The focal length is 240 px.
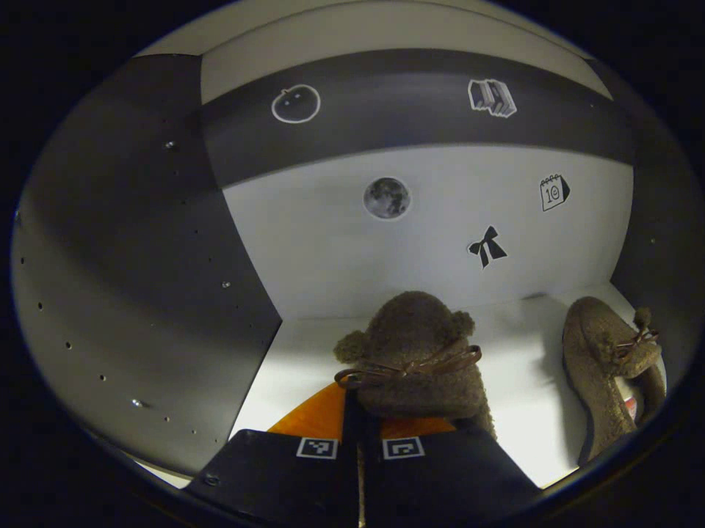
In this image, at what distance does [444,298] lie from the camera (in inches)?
9.14

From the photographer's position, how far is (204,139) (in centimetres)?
15.8

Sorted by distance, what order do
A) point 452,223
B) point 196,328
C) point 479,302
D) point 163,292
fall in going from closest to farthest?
point 163,292
point 196,328
point 452,223
point 479,302

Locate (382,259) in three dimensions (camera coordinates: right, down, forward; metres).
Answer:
(0.027, -0.005, 0.214)

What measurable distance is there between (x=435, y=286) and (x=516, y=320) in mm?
111

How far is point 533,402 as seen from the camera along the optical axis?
0.386 feet

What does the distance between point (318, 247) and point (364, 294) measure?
7.4cm

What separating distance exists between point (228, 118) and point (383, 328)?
23.2 cm

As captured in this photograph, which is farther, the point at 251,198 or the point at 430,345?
the point at 251,198

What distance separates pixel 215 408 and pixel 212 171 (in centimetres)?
24.3

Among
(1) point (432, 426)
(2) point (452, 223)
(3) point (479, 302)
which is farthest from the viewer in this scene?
(3) point (479, 302)

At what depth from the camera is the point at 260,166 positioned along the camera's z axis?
0.174 m

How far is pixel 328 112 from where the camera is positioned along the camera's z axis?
14.4cm

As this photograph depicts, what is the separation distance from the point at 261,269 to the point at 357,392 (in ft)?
0.588

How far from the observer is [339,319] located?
267 millimetres

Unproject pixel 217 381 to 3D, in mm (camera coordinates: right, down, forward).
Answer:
(-119, 115, 154)

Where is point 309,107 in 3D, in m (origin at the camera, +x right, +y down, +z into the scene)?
(-0.035, -0.138, 0.142)

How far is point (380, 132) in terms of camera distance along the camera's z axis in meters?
0.150

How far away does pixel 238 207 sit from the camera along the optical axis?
0.199 metres

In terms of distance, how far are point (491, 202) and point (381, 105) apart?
0.417ft

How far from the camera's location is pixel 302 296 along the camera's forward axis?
0.252 meters

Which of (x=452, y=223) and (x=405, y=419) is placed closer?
(x=405, y=419)

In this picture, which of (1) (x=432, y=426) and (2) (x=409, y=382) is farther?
(2) (x=409, y=382)
